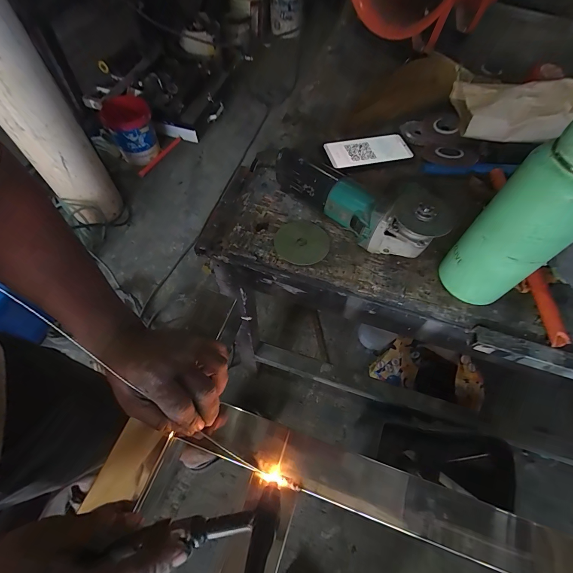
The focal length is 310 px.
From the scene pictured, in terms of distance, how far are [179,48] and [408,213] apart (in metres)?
1.747

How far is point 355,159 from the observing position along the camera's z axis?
1.824 feet

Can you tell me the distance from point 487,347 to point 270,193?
386mm

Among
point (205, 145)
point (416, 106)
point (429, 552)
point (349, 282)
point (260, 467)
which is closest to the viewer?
point (260, 467)

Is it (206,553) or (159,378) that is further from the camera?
(206,553)

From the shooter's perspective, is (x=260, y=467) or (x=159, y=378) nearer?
(x=159, y=378)

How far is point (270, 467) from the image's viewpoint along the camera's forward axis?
0.316 metres

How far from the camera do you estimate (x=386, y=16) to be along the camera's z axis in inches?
24.76

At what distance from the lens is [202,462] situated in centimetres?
86.8

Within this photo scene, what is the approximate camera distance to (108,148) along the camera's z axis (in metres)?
1.426

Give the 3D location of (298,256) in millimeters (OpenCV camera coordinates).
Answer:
(17, -44, 452)

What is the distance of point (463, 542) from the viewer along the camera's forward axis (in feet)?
0.962

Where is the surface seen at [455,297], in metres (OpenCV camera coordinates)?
(0.235, 0.016, 0.433)

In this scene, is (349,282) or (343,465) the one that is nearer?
(343,465)

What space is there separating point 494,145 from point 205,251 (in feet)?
1.785

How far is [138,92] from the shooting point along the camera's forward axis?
4.558 ft

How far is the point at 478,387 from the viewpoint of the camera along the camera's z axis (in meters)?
0.909

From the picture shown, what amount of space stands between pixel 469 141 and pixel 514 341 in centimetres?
36.7

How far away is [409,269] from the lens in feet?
1.496

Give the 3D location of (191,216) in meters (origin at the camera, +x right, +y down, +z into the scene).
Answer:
(-0.410, -0.303, 1.346)

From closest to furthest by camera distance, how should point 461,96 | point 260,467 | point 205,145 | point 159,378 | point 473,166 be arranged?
1. point 159,378
2. point 260,467
3. point 473,166
4. point 461,96
5. point 205,145

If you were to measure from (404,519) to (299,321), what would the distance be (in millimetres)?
838

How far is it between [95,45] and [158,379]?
66.71 inches
